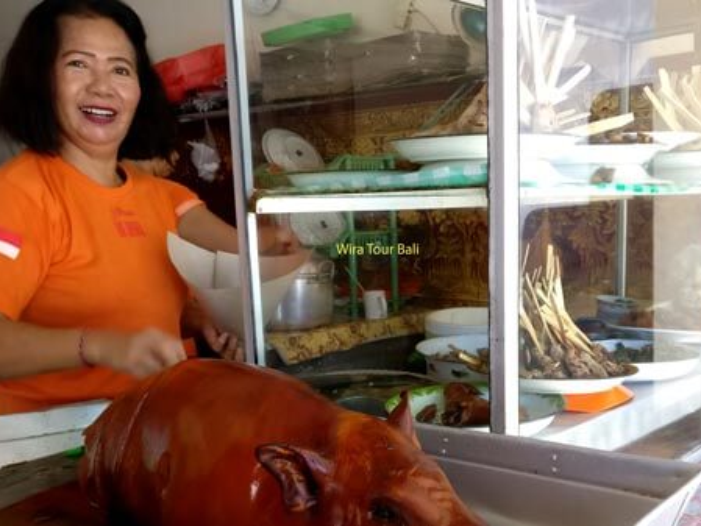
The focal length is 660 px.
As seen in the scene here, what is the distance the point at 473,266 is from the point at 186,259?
0.66 m

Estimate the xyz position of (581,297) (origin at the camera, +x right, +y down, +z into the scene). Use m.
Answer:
(0.38, 0.06, 1.05)

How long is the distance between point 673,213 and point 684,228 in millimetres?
35

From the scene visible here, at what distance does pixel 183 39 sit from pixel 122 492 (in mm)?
2834

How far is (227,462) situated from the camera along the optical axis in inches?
20.5

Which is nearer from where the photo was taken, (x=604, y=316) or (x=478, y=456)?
(x=478, y=456)

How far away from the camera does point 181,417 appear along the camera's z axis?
58 cm

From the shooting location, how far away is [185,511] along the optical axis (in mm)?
533

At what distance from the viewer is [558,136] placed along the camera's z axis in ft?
2.85

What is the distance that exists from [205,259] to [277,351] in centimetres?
33

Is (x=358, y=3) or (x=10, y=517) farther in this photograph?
(x=358, y=3)

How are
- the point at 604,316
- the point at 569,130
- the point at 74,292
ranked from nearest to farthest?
the point at 569,130, the point at 604,316, the point at 74,292

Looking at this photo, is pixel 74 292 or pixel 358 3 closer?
pixel 358 3

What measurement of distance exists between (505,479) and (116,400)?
1.34 feet

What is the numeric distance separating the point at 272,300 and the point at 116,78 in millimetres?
642

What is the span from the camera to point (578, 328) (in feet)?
3.30

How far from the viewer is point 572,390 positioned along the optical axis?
2.93 ft

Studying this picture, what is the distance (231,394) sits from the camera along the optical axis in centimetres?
57

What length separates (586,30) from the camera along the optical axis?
1.07m

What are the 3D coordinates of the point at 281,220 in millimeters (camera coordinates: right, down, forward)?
(-111, -69, 1077)

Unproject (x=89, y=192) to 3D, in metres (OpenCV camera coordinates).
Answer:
(-0.55, -0.15, 1.41)

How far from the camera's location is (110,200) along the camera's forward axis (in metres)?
1.44

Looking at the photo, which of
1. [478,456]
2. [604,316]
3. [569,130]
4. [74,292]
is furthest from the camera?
[74,292]
